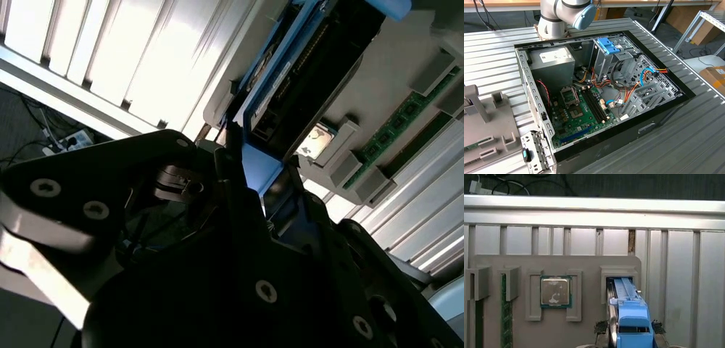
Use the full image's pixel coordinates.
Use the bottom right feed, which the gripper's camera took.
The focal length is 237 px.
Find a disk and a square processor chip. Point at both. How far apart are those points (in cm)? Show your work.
Disk: pixel (624, 296), depth ~ 17.9 cm
Square processor chip: pixel (555, 292), depth ~ 27.0 cm
Offset in the image plane ~ 7.5 cm
Depth offset = 27.0 - 17.9 = 9.1 cm
Total distance = sqrt(offset in the image plane**2 + depth offset**2) = sqrt(7.5**2 + 9.1**2) = 11.8 cm
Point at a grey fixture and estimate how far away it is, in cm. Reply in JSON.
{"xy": [536, 268], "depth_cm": 27.9}
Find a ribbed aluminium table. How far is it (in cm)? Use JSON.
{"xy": [715, 272], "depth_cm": 29.0}
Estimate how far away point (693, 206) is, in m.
0.29
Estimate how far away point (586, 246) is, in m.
0.29
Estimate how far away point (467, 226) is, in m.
0.29
